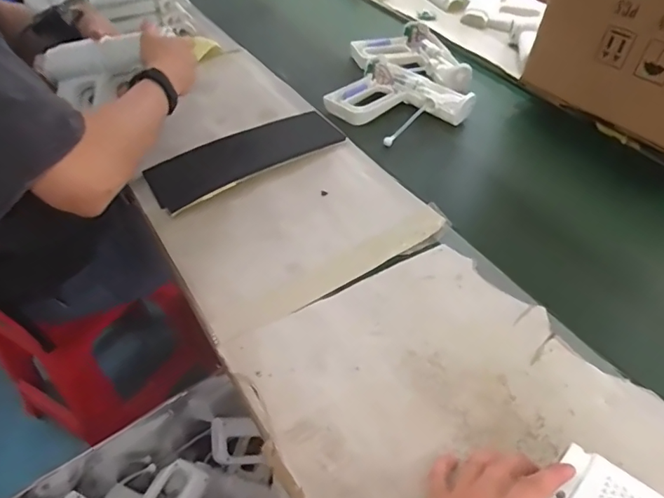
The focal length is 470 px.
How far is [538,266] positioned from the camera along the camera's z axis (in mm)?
793

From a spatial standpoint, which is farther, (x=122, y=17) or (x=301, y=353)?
(x=122, y=17)

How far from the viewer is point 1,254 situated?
0.681 metres

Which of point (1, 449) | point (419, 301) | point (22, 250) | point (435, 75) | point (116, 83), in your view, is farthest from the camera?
point (1, 449)

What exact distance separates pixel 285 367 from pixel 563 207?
0.563 meters

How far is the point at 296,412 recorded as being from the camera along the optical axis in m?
0.482

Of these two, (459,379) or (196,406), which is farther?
(196,406)

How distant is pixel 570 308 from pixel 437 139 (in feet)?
1.168

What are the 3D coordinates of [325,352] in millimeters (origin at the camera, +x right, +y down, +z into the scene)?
(-7, 115, 528)

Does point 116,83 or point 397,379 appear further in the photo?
point 116,83

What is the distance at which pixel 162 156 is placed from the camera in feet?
2.438

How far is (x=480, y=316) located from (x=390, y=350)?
0.113 metres

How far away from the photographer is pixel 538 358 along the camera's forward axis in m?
0.510

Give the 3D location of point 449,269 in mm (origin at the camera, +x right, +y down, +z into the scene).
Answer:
(146, 26, 590)

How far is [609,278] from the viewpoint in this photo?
76.3cm

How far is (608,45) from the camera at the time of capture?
2.391 feet

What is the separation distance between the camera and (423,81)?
88.7cm

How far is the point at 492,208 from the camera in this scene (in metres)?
0.815

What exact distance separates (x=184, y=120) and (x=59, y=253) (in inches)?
11.56

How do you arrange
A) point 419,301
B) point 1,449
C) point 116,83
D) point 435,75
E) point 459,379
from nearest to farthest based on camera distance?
point 459,379
point 419,301
point 116,83
point 435,75
point 1,449

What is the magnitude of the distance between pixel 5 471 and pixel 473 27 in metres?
1.705

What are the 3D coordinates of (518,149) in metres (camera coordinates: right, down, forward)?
(0.331, -0.176, 0.848)

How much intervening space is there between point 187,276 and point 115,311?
0.397 metres
